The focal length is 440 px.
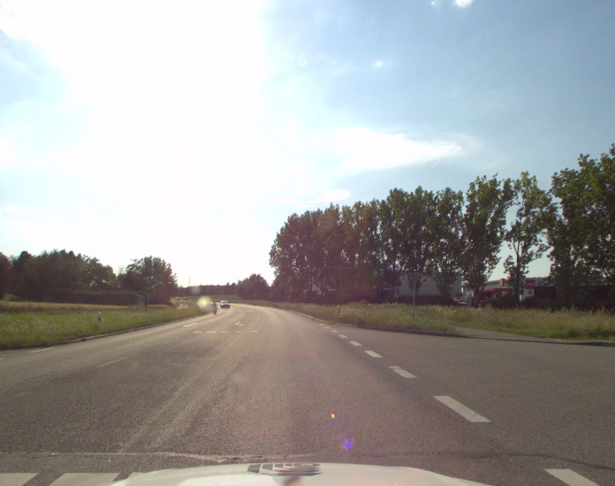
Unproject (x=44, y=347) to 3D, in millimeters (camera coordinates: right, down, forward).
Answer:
(-9525, 3705, 15096)

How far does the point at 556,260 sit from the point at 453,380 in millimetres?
45130

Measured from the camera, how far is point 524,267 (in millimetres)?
56496

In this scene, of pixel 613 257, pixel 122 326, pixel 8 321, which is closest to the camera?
pixel 8 321

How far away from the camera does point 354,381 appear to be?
8056 millimetres

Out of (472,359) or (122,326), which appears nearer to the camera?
(472,359)

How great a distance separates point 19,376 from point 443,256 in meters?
62.7

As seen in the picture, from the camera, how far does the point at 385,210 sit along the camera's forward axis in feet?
244

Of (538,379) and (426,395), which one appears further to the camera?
(538,379)

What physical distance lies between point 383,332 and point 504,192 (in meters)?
47.2

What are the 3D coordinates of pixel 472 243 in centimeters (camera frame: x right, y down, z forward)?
(2245, 35, 6346)

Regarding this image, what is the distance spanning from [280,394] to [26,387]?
4.80m

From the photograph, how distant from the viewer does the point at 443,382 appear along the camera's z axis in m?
8.13

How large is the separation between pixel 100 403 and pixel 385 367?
5.96m

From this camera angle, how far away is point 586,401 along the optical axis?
659 cm

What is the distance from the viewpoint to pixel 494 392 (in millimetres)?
7139

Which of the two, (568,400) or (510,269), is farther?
(510,269)

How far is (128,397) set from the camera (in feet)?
22.1

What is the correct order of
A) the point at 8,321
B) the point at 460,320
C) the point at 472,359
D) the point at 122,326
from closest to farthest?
the point at 472,359 < the point at 8,321 < the point at 122,326 < the point at 460,320

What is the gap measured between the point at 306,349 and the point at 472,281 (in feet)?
171

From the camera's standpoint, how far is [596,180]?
144 ft

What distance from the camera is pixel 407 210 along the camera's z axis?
7342 centimetres

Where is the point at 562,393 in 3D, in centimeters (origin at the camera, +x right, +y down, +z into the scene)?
(404, 240, 715)
